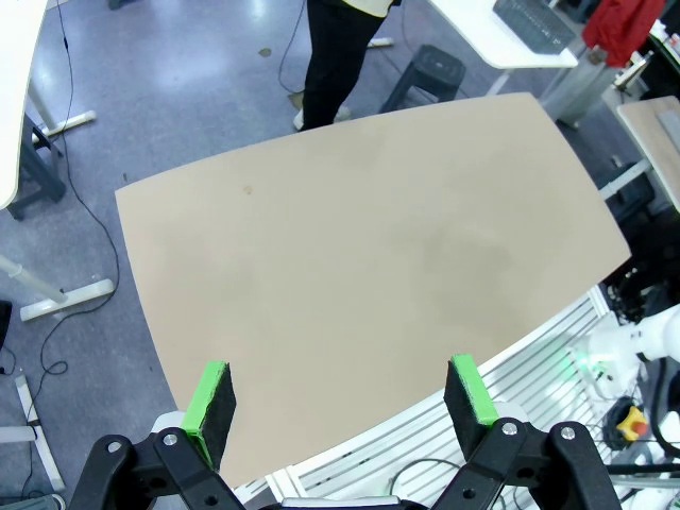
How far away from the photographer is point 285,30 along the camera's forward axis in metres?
2.159

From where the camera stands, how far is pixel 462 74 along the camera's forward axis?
67.15 inches

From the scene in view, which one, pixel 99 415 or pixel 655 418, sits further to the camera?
pixel 99 415

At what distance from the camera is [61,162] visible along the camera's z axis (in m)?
1.586

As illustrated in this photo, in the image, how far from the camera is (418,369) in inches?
26.55

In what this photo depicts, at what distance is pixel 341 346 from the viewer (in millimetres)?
664

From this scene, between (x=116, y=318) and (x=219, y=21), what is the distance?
193.9 centimetres

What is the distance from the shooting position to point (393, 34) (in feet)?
7.893

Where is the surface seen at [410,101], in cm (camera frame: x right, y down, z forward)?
(40.7, -90.6, 201.7)

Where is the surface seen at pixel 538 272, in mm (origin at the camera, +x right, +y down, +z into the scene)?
(458, 23, 803)

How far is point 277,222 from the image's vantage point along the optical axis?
2.369 feet

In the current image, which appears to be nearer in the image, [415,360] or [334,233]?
[415,360]

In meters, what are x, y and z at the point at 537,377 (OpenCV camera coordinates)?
(0.507, 0.294, 0.864)

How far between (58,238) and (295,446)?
1.565 meters

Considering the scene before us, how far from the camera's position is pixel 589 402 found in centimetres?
87.0

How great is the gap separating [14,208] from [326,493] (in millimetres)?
1856

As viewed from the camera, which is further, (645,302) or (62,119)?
(645,302)

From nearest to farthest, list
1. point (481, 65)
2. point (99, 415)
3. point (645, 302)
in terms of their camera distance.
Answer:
point (99, 415)
point (645, 302)
point (481, 65)

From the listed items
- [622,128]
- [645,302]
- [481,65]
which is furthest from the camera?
[622,128]

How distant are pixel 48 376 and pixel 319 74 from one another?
65.37 inches

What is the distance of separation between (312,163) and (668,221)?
80.48 inches

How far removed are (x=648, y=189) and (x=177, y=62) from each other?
297.7 cm

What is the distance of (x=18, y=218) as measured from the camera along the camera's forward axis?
143.7 centimetres
